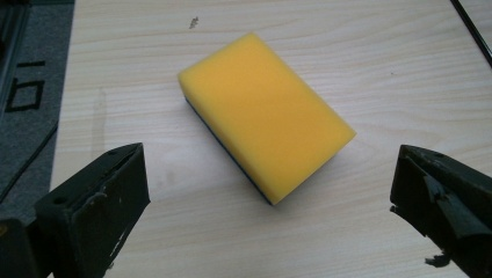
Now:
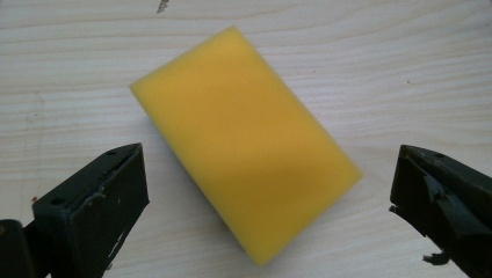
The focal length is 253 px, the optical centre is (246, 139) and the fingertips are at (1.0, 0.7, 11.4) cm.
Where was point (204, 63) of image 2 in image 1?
[232, 57]
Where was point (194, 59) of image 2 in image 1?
[224, 55]
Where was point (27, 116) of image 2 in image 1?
[93, 105]
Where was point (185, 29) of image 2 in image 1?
[211, 39]
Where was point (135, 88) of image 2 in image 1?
[180, 75]
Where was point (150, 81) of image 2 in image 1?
[192, 70]
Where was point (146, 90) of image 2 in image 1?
[189, 76]
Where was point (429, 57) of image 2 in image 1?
[408, 55]
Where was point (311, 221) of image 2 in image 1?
[318, 166]
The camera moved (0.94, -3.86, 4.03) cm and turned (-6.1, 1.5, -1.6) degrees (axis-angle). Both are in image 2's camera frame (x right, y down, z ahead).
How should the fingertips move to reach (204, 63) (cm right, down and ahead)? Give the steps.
Match in image 1: (232, 57)
Lens distortion: small
Without the rotation = (232, 57) rotated by (6.1, -1.5, 1.6) degrees = (227, 25)
Parallax in y = 25 - 63 = -38 px
Pixels from centre = 25 - 139 = -114 px
Depth = (focal length * move down - pixels from centre * move ahead) / parallax = (253 * (-3.86) - (-114) * 4.03) / (-38) = (-976.58 - (-459.42)) / (-38) = -517.16 / (-38) = 13.6 cm
Right of the camera = (x - centre x) * depth / focal length = (204 - 246) * 13.6 / 253 = -2.3 cm
Down from the camera = (y - centre y) * depth / focal length = (63 - 139) * 13.6 / 253 = -4.1 cm
Offset = (right, down, depth) - fingertips = (-2.3, -4.1, 13.6) - (1.0, 0.7, 11.4) = (-3.3, -4.8, 2.2) cm
If I closed now, would that point be between the fingertips? no
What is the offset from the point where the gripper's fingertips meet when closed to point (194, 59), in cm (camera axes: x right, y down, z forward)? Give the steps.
Match in image 1: (224, 55)
Lens distortion: small
Without the rotation = (224, 55) rotated by (6.1, -1.5, 1.6) degrees = (219, 23)
Parallax in y = 23 - 59 = -36 px
Pixels from centre = 23 - 139 = -116 px
Depth = (focal length * move down - pixels from centre * move ahead) / parallax = (253 * (-3.86) - (-116) * 4.03) / (-36) = (-976.58 - (-467.48)) / (-36) = -509.1 / (-36) = 14.1 cm
Right of the camera = (x - centre x) * depth / focal length = (194 - 246) * 14.1 / 253 = -2.9 cm
Down from the camera = (y - centre y) * depth / focal length = (59 - 139) * 14.1 / 253 = -4.5 cm
Offset = (right, down, depth) - fingertips = (-2.9, -4.5, 14.1) - (1.0, 0.7, 11.4) = (-3.9, -5.2, 2.7) cm
If I closed now, would that point be between the fingertips? no
